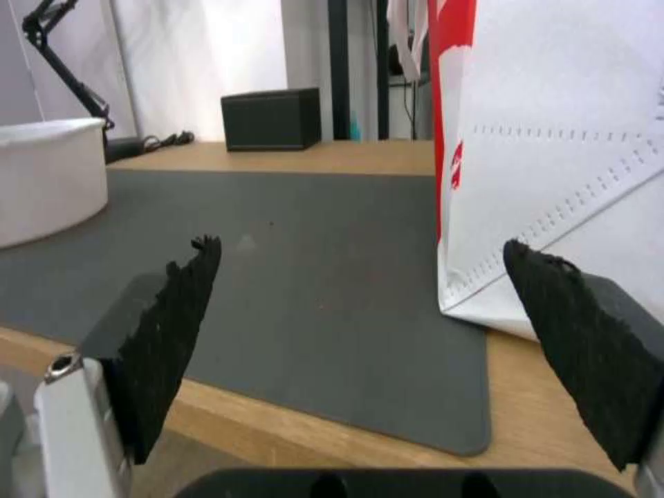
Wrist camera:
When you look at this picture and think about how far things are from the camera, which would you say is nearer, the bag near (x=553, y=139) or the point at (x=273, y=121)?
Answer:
the bag near (x=553, y=139)
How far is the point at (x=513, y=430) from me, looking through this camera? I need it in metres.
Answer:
about 0.174 metres
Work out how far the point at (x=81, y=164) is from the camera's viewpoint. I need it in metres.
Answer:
about 0.431 metres
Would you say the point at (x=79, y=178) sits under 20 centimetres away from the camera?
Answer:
no
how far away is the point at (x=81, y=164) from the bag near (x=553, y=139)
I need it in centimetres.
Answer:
about 51.6 centimetres
